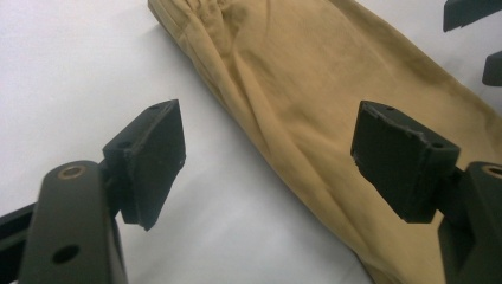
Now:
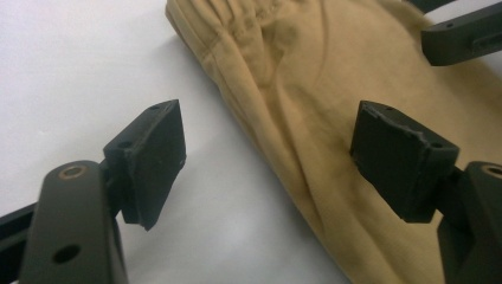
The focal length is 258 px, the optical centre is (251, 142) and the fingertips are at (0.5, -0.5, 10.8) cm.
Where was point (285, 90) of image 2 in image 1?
[240, 55]
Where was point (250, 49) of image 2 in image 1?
[213, 27]
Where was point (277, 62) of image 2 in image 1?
[234, 36]
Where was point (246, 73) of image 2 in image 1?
[211, 45]
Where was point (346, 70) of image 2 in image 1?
[284, 38]
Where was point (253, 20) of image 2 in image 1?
[215, 6]
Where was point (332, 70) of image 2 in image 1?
[273, 37]
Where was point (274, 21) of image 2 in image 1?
[230, 5]
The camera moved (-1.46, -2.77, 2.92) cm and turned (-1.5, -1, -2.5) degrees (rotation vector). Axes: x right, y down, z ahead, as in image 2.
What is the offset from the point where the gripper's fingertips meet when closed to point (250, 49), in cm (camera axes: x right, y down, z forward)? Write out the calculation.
Same point in image 1: (213, 27)
Lens distortion: small
Without the rotation = (213, 27) rotated by (1.5, 1, 2.5) degrees = (222, 18)
Disparity in y = 18 - 49 = -31 px
Pixels from centre = 18 - 142 = -124 px
Depth = (focal length · move down - pixels from centre · move ahead) / disparity = (258 · (-2.77) - (-124) · 2.92) / (-31) = (-714.66 - (-362.08)) / (-31) = -352.58 / (-31) = 11.4 cm
Right of the camera = (x - centre x) · depth / focal length = (250 - 251) · 11.4 / 258 = 0.0 cm
Down from the camera = (y - centre y) · depth / focal length = (49 - 142) · 11.4 / 258 = -4.1 cm
Offset = (right, down, depth) - fingertips = (0.0, -4.1, 11.4) - (0.5, -0.5, 10.8) = (-0.5, -3.6, 0.6) cm
Between the fingers? no
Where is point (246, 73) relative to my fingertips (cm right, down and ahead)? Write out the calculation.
Same point in image 1: (211, 45)
Lens distortion: small
Without the rotation = (211, 45) rotated by (1.5, 1, 2.5) degrees = (220, 36)
Disparity in y = 36 - 73 = -37 px
Pixels from centre = 36 - 142 = -106 px
Depth = (focal length · move down - pixels from centre · move ahead) / disparity = (258 · (-2.77) - (-106) · 2.92) / (-37) = (-714.66 - (-309.52)) / (-37) = -405.14 / (-37) = 10.9 cm
Right of the camera = (x - centre x) · depth / focal length = (246 - 251) · 10.9 / 258 = -0.2 cm
Down from the camera = (y - centre y) · depth / focal length = (73 - 142) · 10.9 / 258 = -2.9 cm
Offset = (right, down, depth) - fingertips = (-0.2, -2.9, 10.9) - (0.5, -0.5, 10.8) = (-0.7, -2.4, 0.1) cm
Between the fingers? no
